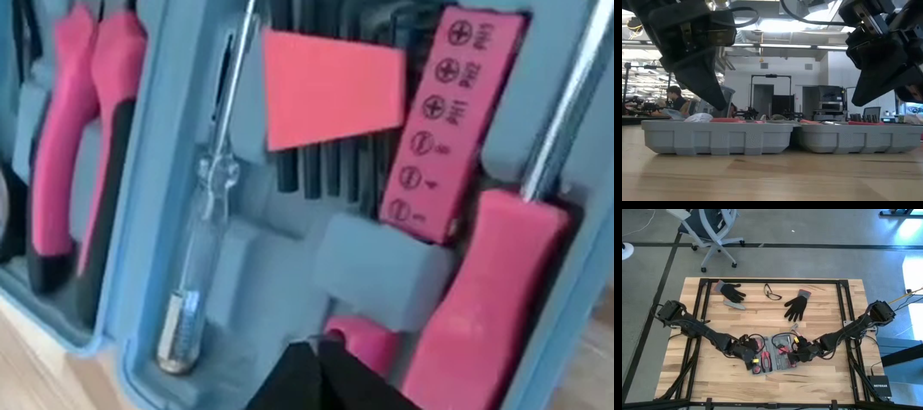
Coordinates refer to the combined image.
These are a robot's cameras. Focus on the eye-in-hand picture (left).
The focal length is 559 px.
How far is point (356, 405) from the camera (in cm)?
8.0
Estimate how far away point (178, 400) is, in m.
0.172
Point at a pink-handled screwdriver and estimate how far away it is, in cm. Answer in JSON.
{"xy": [482, 299], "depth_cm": 11.3}
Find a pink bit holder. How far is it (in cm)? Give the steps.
Location: (448, 116)
Edges: (409, 236), (487, 11)
Apparent span = sqrt((487 - 409)**2 + (236 - 11)**2) = 238 px
Real span ~ 4.8 cm
Distance = focal length * real span / apparent span = 559 * 4.8 / 238 = 11.3 cm
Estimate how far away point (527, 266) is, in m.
0.108
